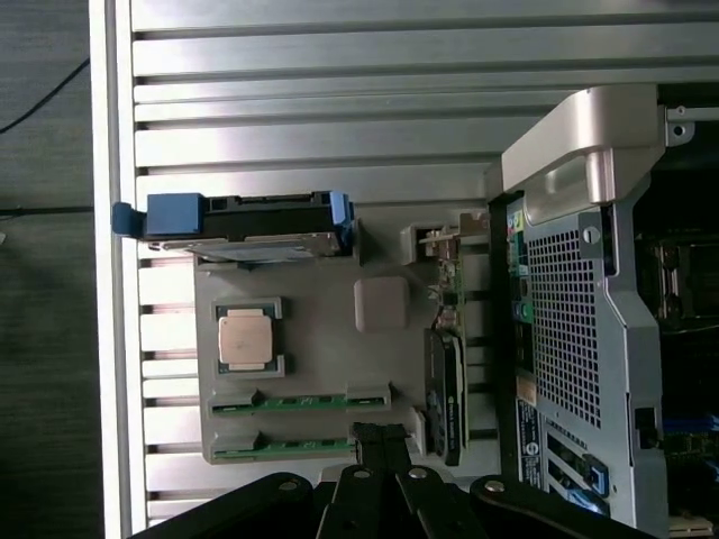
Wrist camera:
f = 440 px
Looking through the camera, the grey holder @ (315,359) is about 37.1 centimetres away.
The segment joining the spot at pixel (58,370) and the grey holder @ (315,359) has a length of 116.3 centimetres.
From the viewpoint of this photo, the spot at pixel (103,447) is 37.5 centimetres away.
